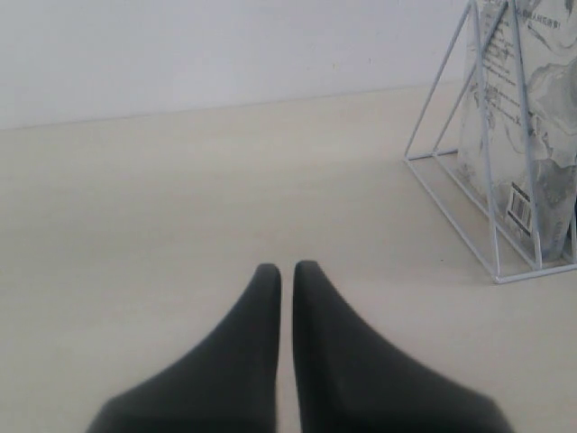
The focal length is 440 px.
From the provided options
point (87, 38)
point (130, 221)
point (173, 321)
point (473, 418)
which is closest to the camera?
point (473, 418)

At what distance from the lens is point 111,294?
38.0cm

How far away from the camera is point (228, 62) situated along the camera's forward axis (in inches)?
25.08

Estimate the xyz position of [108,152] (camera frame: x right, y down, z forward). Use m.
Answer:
(-0.237, -0.059, 0.593)

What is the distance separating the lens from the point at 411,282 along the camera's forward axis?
35.6 centimetres

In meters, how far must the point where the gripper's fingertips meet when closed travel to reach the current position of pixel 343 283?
0.249

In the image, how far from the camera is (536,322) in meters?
0.314

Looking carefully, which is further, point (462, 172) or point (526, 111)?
point (462, 172)

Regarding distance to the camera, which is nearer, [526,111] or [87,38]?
[526,111]

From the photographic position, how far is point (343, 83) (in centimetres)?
66.4

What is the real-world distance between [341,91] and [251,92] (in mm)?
134

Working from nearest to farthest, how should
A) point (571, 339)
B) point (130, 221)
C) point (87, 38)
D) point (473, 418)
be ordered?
point (473, 418), point (571, 339), point (130, 221), point (87, 38)

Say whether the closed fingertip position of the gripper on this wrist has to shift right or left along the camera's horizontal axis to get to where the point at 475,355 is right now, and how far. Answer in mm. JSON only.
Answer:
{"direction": "right", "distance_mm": 123}

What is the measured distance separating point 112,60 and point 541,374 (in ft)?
2.011

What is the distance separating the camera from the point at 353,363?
70 millimetres

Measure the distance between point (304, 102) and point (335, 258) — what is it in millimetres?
338

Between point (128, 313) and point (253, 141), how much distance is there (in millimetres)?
290

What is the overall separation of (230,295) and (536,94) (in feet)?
0.910

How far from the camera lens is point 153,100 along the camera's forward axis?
66.3cm

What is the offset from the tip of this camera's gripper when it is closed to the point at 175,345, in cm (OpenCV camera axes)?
(-8.4, 7.7, 20.9)

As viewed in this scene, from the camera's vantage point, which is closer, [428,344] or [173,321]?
[428,344]

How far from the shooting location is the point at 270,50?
631mm

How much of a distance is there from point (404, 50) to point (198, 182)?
36.0cm

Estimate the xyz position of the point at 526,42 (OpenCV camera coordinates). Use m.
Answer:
(0.171, -0.109, 0.319)

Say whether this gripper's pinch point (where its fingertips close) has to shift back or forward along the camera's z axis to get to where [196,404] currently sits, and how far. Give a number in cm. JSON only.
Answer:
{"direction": "back", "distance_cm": 6.4}

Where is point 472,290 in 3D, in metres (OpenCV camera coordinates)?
(0.143, 0.072, 0.344)

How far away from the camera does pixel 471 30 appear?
15.33 inches
